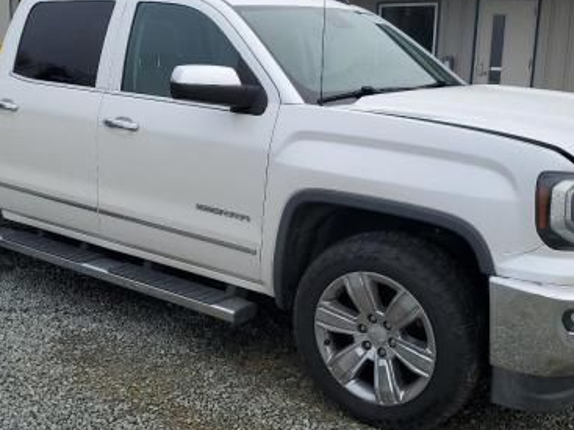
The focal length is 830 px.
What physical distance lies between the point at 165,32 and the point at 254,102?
0.94 m

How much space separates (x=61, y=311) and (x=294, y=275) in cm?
183

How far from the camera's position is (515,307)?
3158 millimetres

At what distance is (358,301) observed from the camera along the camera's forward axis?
143 inches

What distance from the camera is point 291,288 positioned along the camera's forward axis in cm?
402

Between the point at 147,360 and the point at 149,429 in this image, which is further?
the point at 147,360

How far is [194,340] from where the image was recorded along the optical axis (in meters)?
4.71

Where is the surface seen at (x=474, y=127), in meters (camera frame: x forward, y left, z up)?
(3.33, -0.75, 0.35)

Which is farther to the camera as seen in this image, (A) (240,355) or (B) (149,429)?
(A) (240,355)

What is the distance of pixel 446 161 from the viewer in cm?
333

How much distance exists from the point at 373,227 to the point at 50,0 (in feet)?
8.82

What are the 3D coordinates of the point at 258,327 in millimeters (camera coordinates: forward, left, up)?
(4957, 169, -672)

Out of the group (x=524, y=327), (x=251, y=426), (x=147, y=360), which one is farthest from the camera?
(x=147, y=360)

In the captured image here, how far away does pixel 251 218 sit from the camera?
3.96 metres

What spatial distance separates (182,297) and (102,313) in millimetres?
1100

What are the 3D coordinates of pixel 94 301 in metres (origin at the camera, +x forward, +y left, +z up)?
(5.33, 1.24, -0.55)

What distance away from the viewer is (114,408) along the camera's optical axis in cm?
382

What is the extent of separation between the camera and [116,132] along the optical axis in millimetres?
4484

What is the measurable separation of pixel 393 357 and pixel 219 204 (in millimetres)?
1136

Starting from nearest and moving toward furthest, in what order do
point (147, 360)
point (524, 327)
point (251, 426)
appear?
1. point (524, 327)
2. point (251, 426)
3. point (147, 360)

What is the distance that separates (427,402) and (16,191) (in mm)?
2994

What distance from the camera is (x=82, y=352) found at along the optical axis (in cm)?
447

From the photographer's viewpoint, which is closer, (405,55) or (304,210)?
(304,210)
